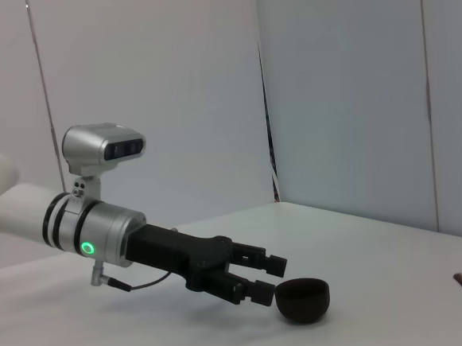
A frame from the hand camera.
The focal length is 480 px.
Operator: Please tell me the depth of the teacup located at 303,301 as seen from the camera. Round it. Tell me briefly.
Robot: The camera sees the teacup located at 303,301 at a depth of 17in.
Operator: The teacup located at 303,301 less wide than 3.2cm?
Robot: no
